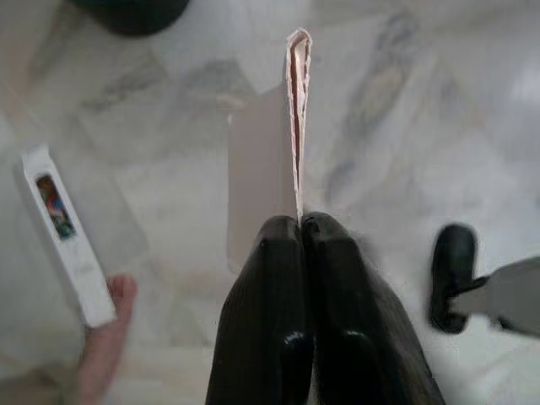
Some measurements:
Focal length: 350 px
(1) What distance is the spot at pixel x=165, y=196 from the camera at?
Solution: 65.2 centimeters
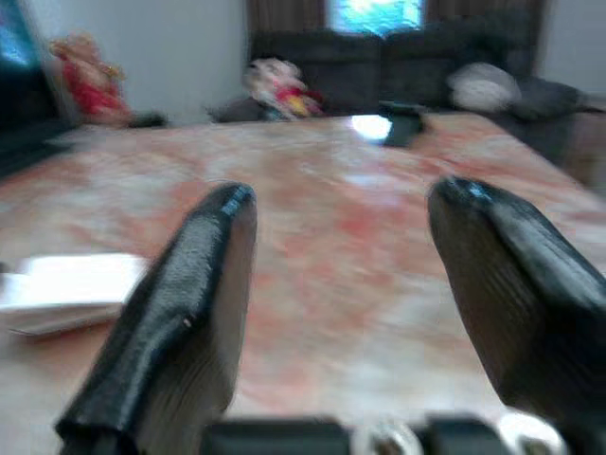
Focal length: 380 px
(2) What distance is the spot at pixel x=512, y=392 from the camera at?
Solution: 6.8 centimeters
